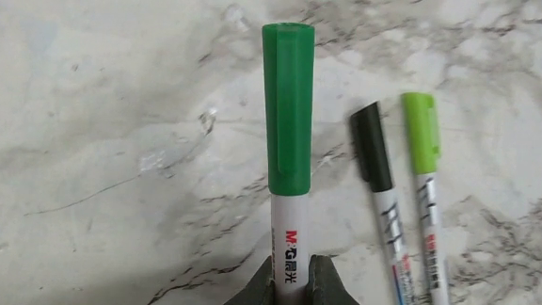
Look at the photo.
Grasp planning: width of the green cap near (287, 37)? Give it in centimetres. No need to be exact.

~1 cm

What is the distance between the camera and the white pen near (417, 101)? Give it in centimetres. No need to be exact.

~20 cm

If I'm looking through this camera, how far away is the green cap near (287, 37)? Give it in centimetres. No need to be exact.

~9 cm

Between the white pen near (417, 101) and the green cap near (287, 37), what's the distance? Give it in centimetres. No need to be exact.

~13 cm

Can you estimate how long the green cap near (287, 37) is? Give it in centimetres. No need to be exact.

~4 cm

